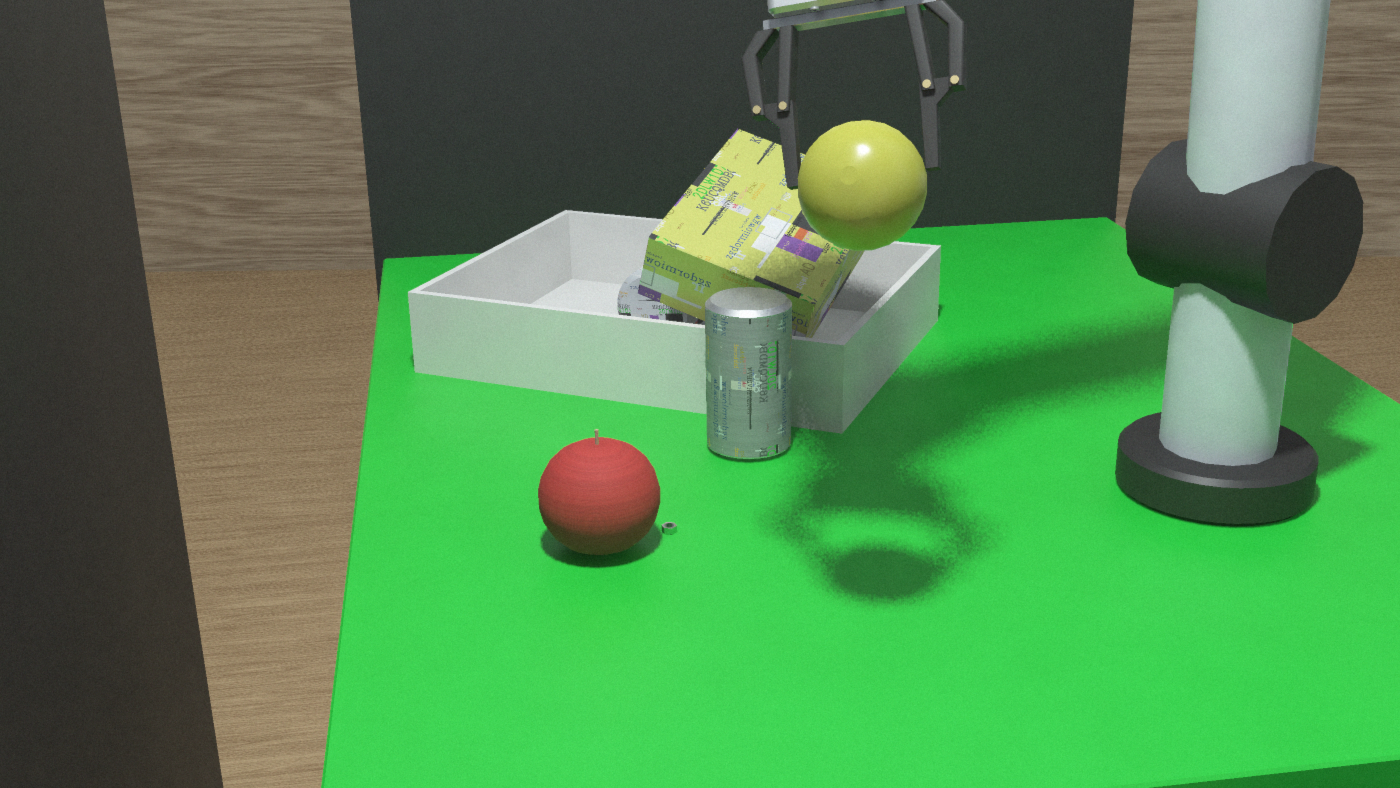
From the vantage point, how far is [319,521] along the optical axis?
3143mm

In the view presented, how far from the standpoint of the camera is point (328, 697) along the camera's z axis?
2529mm

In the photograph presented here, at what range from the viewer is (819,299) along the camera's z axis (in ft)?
4.069

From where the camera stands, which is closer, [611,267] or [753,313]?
[753,313]

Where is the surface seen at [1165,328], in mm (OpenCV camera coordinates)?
(440, -62, 1462)

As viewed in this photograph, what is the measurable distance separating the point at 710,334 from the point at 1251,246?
1.277 feet

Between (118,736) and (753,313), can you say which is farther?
(118,736)

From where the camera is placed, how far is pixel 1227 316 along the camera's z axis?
104.6 cm

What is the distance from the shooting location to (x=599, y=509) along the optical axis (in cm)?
100.5

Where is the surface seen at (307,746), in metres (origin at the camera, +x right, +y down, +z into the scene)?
(-0.609, 0.547, 2.400)

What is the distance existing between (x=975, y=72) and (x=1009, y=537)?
0.835 metres

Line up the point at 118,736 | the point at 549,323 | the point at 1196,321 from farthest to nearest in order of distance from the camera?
the point at 118,736 > the point at 549,323 > the point at 1196,321

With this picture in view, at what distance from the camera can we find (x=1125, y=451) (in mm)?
1116

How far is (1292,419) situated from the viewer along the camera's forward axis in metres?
1.250

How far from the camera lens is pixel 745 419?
1171 millimetres

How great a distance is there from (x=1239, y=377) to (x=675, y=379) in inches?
17.64

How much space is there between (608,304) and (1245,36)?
0.730m
